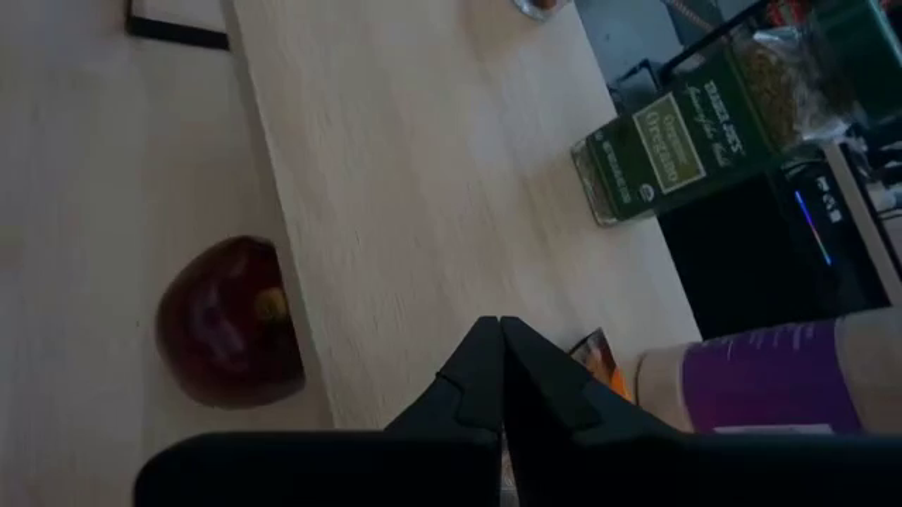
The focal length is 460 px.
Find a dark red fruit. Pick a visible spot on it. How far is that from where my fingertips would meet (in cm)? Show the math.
Where the fingertips would meet: pixel (500, 333), depth ~ 10.9 cm
Dark red fruit: pixel (230, 323), depth ~ 16.4 cm
Ahead = object depth - fingertip depth = 16.4 - 10.9 = 5.5 cm
Right of the fingertips ~ -9.2 cm
Down from the fingertips ~ 0.6 cm
Total distance = sqrt(ahead**2 + right**2 + down**2) = sqrt(5.5**2 + (-9.2)**2 + 0.6**2) = 10.7 cm
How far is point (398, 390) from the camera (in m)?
0.115
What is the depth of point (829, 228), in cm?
185.4
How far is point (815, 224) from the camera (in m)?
1.833
